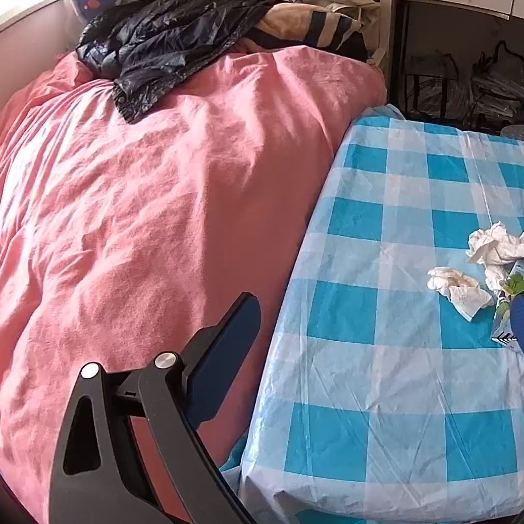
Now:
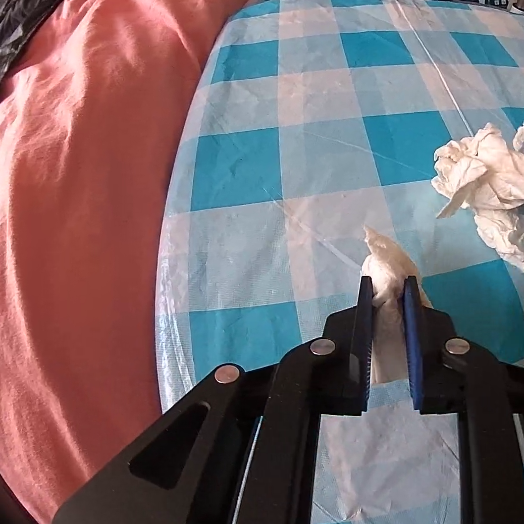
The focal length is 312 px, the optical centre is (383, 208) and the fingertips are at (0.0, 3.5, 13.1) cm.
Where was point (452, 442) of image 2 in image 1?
[442, 379]
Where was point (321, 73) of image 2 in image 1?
[412, 178]
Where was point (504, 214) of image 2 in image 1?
[501, 269]
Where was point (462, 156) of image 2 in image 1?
[483, 235]
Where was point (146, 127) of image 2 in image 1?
[300, 180]
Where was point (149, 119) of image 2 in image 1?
[302, 176]
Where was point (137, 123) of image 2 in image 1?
[295, 175]
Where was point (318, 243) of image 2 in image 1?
[395, 265]
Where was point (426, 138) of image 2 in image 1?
[466, 227]
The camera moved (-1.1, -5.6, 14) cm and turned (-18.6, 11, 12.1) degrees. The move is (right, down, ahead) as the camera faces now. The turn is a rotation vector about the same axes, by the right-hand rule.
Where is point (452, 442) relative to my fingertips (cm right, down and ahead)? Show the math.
Same point in image 1: (442, 379)
Lens distortion: too large to triangulate
Depth ≈ 10.9 cm
Right of the camera ≈ 3.1 cm
Down from the camera ≈ 10.6 cm
From the fingertips = (right, down, depth) − fingertips = (3.1, 10.6, 10.9) − (0.0, 3.5, 13.1) = (3.1, 7.1, -2.2) cm
Between the fingers? no
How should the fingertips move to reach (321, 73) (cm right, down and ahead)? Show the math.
Same point in image 1: (412, 178)
Lens distortion: too large to triangulate
Depth ≈ 21.7 cm
Right of the camera ≈ -4.7 cm
Down from the camera ≈ -10.2 cm
From the fingertips = (right, down, depth) − fingertips = (-4.7, -10.2, 21.7) − (0.0, 3.5, 13.1) = (-4.7, -13.7, 8.6) cm
Between the fingers? no
